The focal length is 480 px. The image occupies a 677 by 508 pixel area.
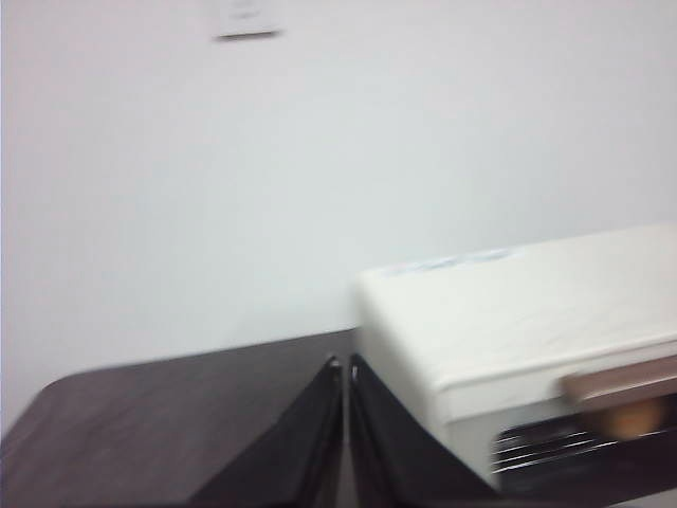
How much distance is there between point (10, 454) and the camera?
1.890ft

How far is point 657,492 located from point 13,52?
2.785ft

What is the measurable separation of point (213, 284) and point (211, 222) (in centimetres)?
9.8

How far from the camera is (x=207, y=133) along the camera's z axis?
683 mm

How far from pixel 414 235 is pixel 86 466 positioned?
1.773 ft

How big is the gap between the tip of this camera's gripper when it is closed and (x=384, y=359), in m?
0.28

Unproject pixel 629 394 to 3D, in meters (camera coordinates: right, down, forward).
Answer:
(0.168, 0.083, 0.286)

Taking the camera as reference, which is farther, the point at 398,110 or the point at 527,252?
the point at 398,110

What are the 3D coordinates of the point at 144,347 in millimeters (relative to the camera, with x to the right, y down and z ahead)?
(-317, 146, 758)

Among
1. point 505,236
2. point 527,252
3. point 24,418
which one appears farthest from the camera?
point 505,236

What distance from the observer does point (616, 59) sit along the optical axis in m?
0.74

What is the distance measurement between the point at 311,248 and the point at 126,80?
0.35 metres

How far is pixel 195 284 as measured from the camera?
2.430 feet

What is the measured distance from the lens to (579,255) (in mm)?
472

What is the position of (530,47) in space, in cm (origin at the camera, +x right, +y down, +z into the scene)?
(27.2, -30.7, 71.5)

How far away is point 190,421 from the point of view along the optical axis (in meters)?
0.61

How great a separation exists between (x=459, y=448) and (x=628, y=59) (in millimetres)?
703

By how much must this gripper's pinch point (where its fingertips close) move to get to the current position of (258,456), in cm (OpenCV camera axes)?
(-1.4, 0.5, -5.7)

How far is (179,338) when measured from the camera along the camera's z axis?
2.504ft

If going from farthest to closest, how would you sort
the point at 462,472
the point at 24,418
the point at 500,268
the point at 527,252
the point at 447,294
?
the point at 24,418, the point at 527,252, the point at 500,268, the point at 447,294, the point at 462,472

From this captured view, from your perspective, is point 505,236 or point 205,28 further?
point 505,236

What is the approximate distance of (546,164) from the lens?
30.45 inches

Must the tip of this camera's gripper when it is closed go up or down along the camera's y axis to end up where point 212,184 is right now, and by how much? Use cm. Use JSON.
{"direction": "up", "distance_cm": 12.9}

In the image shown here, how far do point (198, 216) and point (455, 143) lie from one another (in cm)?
40.4

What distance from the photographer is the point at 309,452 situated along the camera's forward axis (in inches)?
3.00

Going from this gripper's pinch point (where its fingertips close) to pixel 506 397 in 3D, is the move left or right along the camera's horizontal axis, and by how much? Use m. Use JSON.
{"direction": "right", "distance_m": 0.100}

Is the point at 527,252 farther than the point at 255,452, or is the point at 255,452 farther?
the point at 527,252
